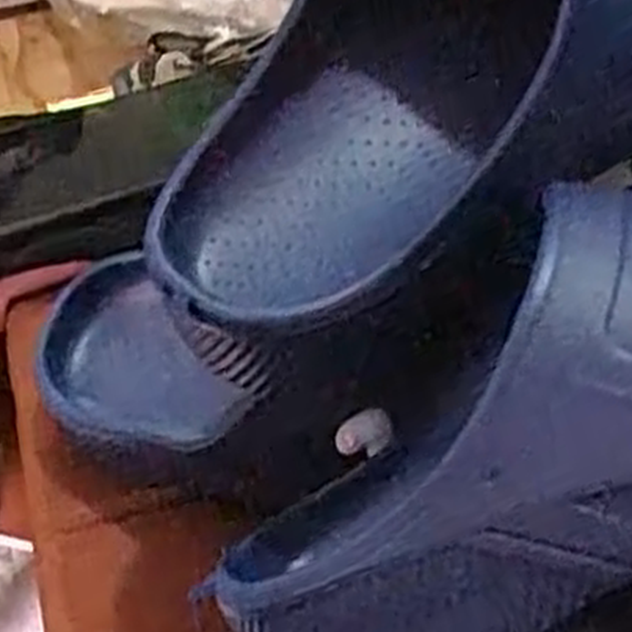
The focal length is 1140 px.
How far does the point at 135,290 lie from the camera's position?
0.50 meters

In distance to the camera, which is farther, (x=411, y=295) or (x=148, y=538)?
(x=148, y=538)

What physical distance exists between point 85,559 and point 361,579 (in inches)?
7.85

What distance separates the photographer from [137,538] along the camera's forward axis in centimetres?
47.1

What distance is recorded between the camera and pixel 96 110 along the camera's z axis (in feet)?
2.10

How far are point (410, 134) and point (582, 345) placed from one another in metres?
0.13

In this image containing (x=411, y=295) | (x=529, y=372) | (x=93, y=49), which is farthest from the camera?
(x=93, y=49)

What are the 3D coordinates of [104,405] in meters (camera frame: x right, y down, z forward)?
(-0.090, 0.038, 0.485)

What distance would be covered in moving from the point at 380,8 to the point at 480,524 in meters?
0.18

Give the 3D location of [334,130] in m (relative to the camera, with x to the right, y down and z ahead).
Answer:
(0.006, -0.062, 0.383)

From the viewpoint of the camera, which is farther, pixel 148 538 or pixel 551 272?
pixel 148 538

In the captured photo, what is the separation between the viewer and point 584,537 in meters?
0.28

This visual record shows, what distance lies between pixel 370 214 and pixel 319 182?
0.81 inches

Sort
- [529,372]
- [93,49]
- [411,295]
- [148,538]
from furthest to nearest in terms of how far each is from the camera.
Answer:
[93,49], [148,538], [411,295], [529,372]

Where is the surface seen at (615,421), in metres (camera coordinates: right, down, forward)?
(0.072, 0.025, 0.280)

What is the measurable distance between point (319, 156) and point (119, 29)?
1.129 ft

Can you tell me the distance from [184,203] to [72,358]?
0.15m

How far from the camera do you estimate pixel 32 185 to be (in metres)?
0.69

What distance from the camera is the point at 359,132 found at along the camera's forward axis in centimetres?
38.3

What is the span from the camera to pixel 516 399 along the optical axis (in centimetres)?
28.8

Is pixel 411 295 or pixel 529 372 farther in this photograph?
pixel 411 295

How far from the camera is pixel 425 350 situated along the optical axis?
433 millimetres

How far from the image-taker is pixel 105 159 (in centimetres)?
68.0
